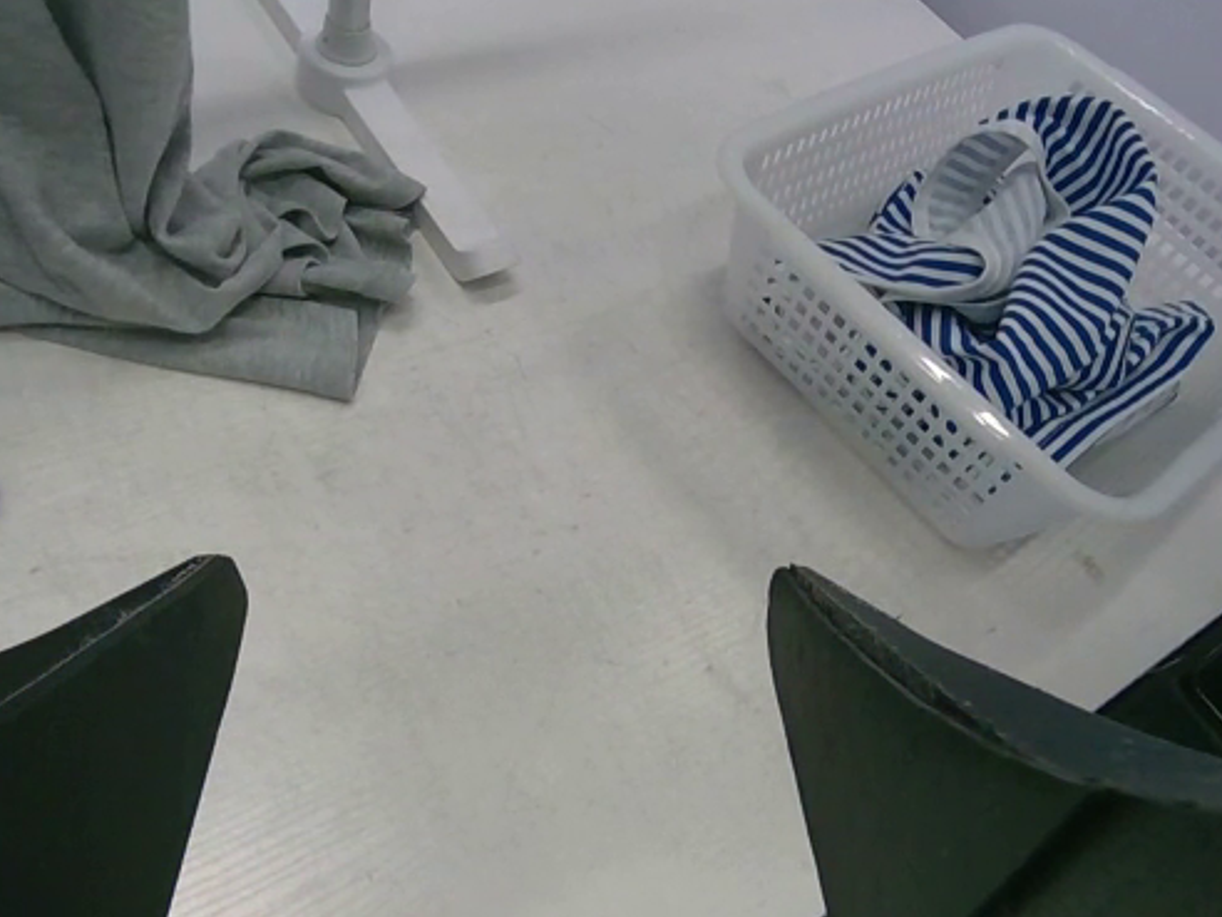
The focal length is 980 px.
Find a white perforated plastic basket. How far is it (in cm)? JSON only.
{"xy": [813, 172], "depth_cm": 54.5}
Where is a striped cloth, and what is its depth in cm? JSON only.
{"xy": [1004, 249], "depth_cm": 49.0}
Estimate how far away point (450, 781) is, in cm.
38.4
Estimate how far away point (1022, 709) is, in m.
0.090
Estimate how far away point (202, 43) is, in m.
0.595
